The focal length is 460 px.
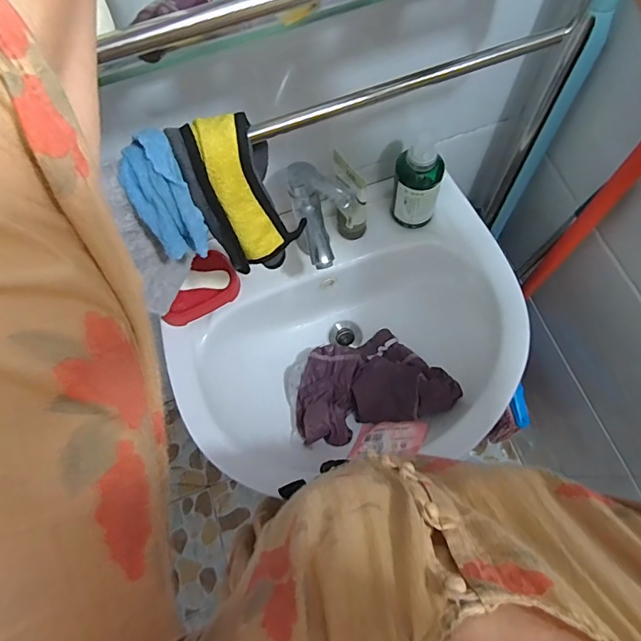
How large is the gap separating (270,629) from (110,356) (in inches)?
4.93

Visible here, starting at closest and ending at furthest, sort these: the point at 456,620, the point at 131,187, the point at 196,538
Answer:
the point at 456,620 → the point at 131,187 → the point at 196,538

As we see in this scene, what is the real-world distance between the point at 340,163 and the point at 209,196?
0.921 feet

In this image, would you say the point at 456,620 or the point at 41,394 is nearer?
the point at 41,394

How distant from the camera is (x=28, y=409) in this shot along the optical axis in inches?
4.74

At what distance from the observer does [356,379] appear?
2.564 feet

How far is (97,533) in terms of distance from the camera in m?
0.132

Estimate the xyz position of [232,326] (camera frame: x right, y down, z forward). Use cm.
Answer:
(-14.6, 0.7, 78.9)

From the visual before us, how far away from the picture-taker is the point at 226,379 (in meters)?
0.766

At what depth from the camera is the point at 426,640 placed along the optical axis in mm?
194

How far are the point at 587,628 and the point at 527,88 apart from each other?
741 mm

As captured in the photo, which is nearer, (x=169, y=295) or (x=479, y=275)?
(x=169, y=295)

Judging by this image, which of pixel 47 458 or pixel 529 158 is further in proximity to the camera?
pixel 529 158

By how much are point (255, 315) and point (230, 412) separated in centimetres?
17.0

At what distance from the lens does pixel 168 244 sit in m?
0.442

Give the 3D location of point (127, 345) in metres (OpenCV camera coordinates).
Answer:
(-0.061, 0.007, 0.152)

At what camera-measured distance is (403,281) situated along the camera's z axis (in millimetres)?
832

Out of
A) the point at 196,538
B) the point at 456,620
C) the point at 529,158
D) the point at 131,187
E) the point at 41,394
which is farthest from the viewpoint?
the point at 196,538

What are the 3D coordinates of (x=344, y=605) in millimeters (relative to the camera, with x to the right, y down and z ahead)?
(11, 121, 208)

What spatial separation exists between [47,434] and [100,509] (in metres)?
0.026

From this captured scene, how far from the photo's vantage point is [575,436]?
127.1 centimetres

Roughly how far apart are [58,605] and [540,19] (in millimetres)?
719

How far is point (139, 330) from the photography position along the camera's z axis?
0.540 ft
